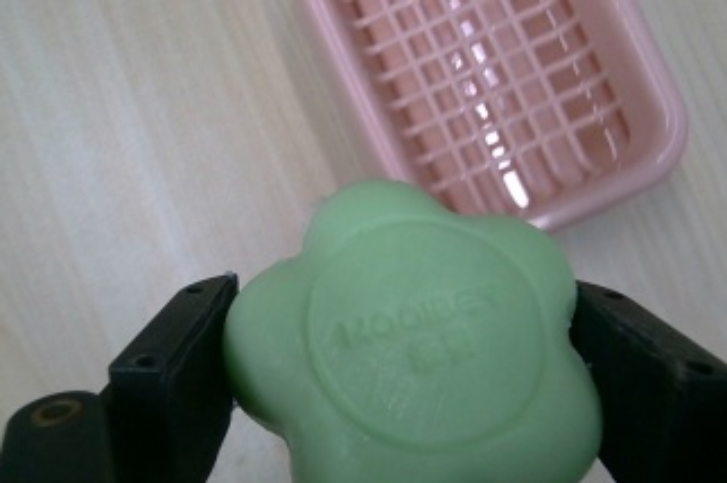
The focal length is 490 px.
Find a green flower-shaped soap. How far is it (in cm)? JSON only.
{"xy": [405, 366], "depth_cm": 6.7}
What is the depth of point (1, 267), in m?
0.17
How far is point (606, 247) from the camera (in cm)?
16.5
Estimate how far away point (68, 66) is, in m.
0.18
